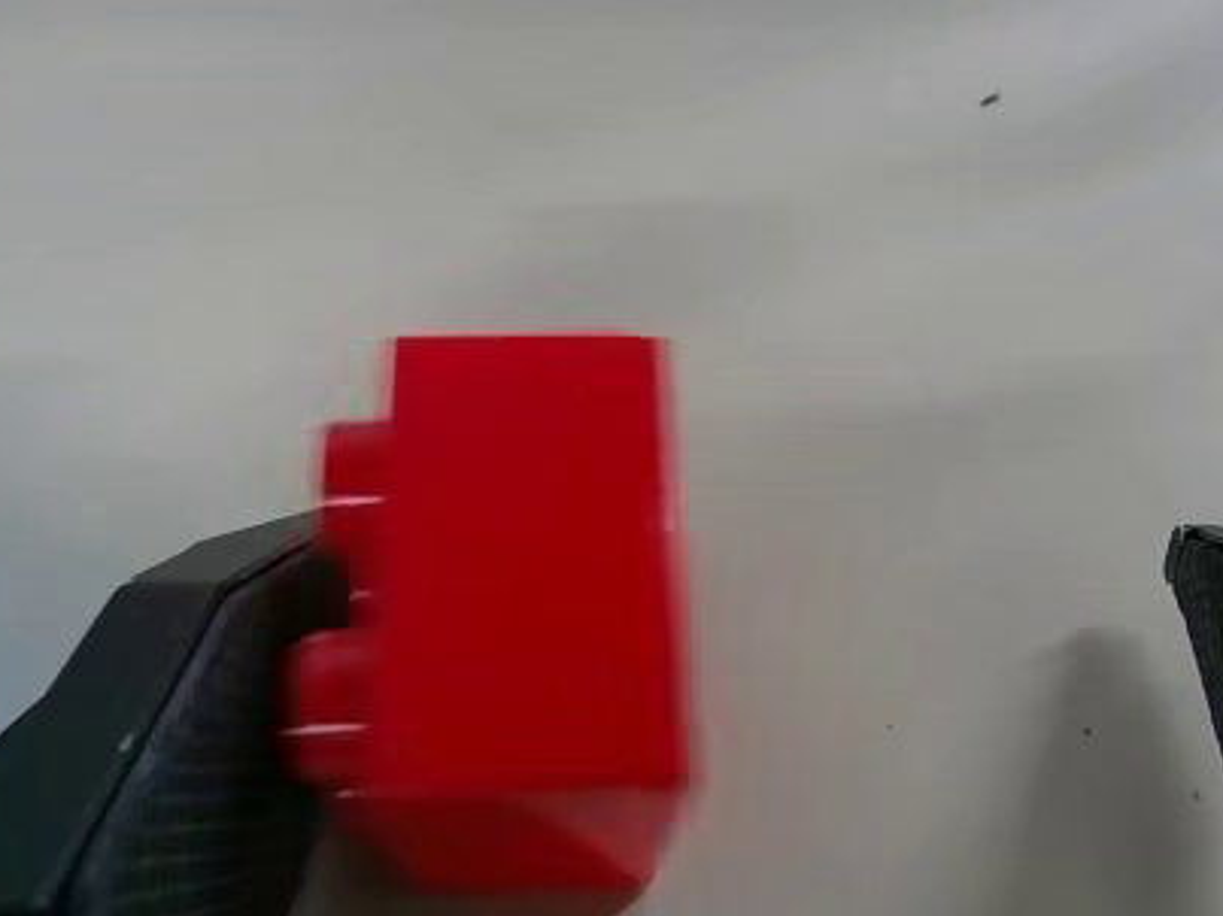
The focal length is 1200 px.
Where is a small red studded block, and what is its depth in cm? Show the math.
Location: (490, 723)
Endpoints: (353, 614), (678, 614)
Size in pixels = 678 - 353 = 325 px
Actual size ≈ 2.1 cm
Distance = focal length × actual size / size in pixels = 1200 × 2.1 / 325 = 7.8 cm
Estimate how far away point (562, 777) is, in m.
0.073
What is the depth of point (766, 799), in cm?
10.2
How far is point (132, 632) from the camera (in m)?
0.074
